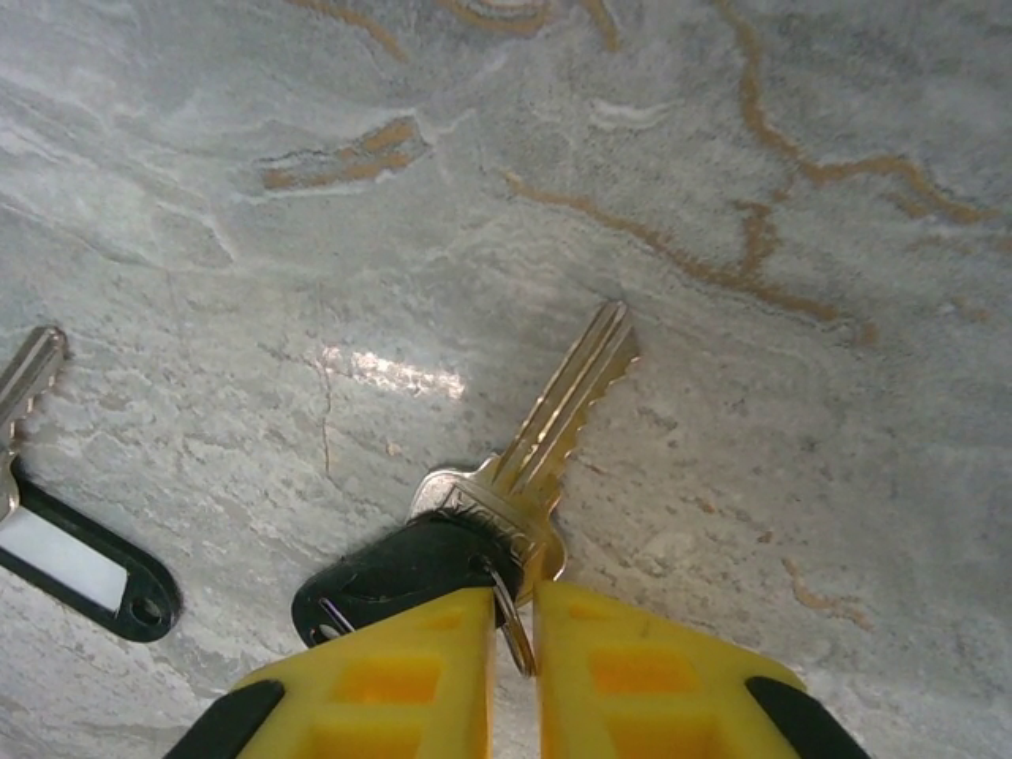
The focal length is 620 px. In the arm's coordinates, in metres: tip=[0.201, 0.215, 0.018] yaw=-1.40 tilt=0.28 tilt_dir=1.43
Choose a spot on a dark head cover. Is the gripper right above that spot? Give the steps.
Dark head cover: at (415, 570)
Spot straight below the gripper: (517, 607)
Offset right in the picture ≈ -0.017 m
Offset up in the picture ≈ 0.004 m
Picture right, in the arm's axes = (cos(yaw), sin(yaw)) = (cos(-1.40), sin(-1.40)) = (0.170, -0.985)
Picture up, in the arm's axes = (-sin(yaw), cos(yaw)) = (0.985, 0.170)
Move = offset right × picture right + offset up × picture up = -0.017 × (0.170, -0.985) + 0.004 × (0.985, 0.170) = (0.001, 0.017) m
Target = tip + move = (0.201, 0.215) + (0.001, 0.017) = (0.202, 0.232) m
Length of the move = √(0.001² + 0.017²) = 0.017 m
Lined up (within 0.02 m)? 0.017 < 0.02, so yes
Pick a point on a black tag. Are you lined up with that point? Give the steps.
Black tag: at (79, 562)
Spot straight below the gripper: (517, 607)
Offset right in the picture ≈ -0.093 m
Offset up in the picture ≈ -0.010 m (as if seen from straight overhead; perspective puts the point's pixel above the landing spot)
Picture right, in the arm's axes = (cos(yaw), sin(yaw)) = (cos(-1.40), sin(-1.40)) = (0.170, -0.985)
Picture up, in the arm's axes = (-sin(yaw), cos(yaw)) = (0.985, 0.170)
Move = offset right × picture right + offset up × picture up = -0.093 × (0.170, -0.985) + (-0.010) × (0.985, 0.170) = (-0.026, 0.090) m
Target = tip + move = (0.201, 0.215) + (-0.026, 0.090) = (0.175, 0.305) m
Length of the move = √((-0.026)² + 0.090²) = 0.094 m
Lined up (within 0.02 m)? 0.094 ≥ 0.02, so no
